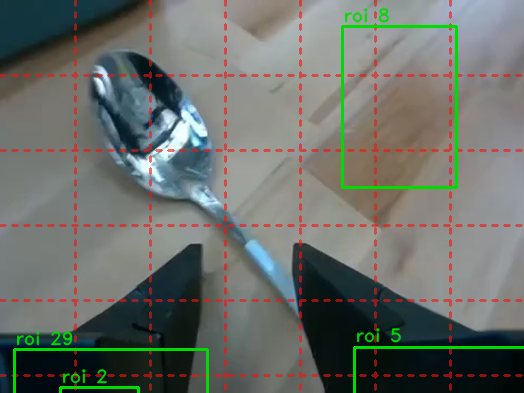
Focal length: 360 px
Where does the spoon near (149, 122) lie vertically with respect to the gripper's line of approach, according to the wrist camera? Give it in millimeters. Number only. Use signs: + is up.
40
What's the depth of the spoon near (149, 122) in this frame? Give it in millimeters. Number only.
111
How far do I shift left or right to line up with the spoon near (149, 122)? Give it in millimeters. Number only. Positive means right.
-32
